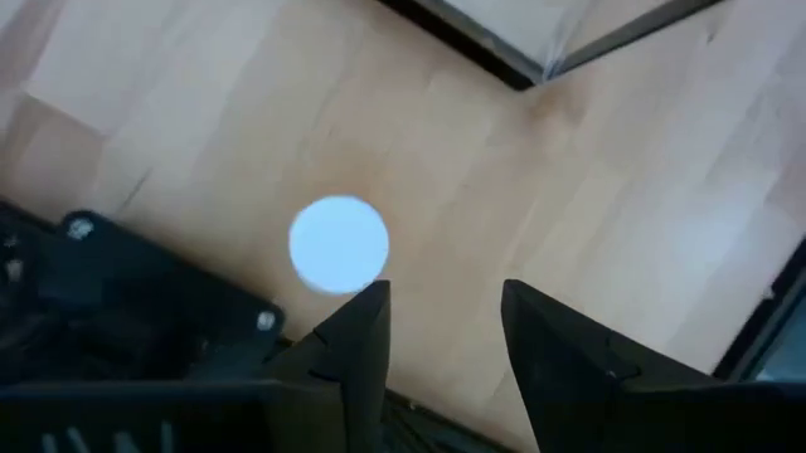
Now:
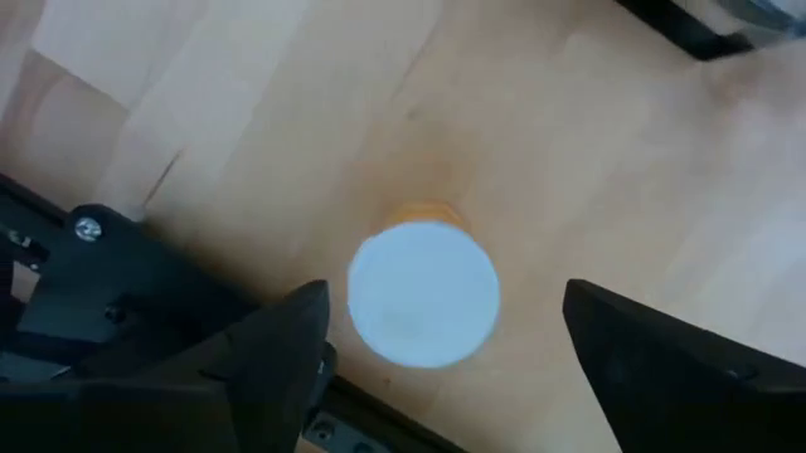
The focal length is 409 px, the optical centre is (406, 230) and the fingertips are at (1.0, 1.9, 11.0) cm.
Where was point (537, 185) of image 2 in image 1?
[420, 178]
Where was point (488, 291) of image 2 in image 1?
[381, 244]
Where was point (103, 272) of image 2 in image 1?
[91, 263]
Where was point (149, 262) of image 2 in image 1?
[131, 253]
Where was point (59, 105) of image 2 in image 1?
[47, 138]
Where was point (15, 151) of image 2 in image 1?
[5, 175]
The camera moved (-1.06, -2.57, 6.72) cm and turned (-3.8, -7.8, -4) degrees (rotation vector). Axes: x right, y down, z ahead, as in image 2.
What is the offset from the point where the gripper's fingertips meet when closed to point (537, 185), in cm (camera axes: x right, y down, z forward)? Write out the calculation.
In image 1: (420, 178)
Lens distortion: small
Corrected for the turn = (420, 178) rotated by (3.8, 7.8, 4) degrees = (481, 152)
Disparity in x = 481 - 537 = -56 px
Pixels from centre = 481 - 406 = 75 px
Depth = (focal length * move right - pixels from centre * move ahead) / disparity = (409 * (-1.06) - 75 * 6.72) / (-56) = (-433.54 - 504) / (-56) = -937.54 / (-56) = 16.7 cm
Right of the camera = (x - centre x) * depth / focal length = (537 - 406) * 16.7 / 409 = 5.3 cm
Down from the camera = (y - centre y) * depth / focal length = (185 - 230) * 16.7 / 409 = -1.8 cm
From the fingertips = (right, down, depth) - fingertips = (5.3, -1.8, 16.7) - (1.0, 1.9, 11.0) = (4.3, -3.7, 5.7) cm
If I closed now, would that point be between the fingertips? no
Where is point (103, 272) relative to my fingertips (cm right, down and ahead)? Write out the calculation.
In image 1: (91, 263)
Lens distortion: small
Corrected for the turn = (91, 263) rotated by (3.8, 7.8, 4) degrees = (172, 216)
Disparity in x = 172 - 103 = 69 px
Pixels from centre = 172 - 406 = -234 px
Depth = (focal length * move right - pixels from centre * move ahead) / disparity = (409 * (-1.06) - (-234) * 6.72) / 69 = (-433.54 - (-1572.48)) / 69 = 1138.94 / 69 = 16.5 cm
Right of the camera ~ -12.4 cm
Down from the camera ~ 1.7 cm
From the fingertips = (right, down, depth) - fingertips = (-12.4, 1.7, 16.5) - (1.0, 1.9, 11.0) = (-13.4, -0.2, 5.5) cm
If I closed now, would that point be between the fingertips? no
